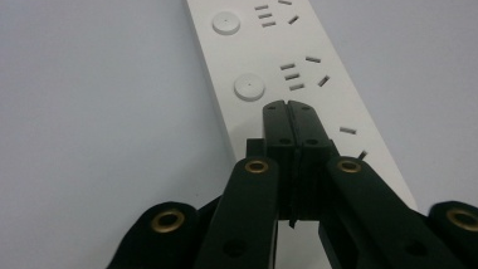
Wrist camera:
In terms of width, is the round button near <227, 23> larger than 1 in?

No

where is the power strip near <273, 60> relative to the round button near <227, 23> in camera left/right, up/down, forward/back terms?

Right 1.0 in, down 0.9 in and back 0.2 in

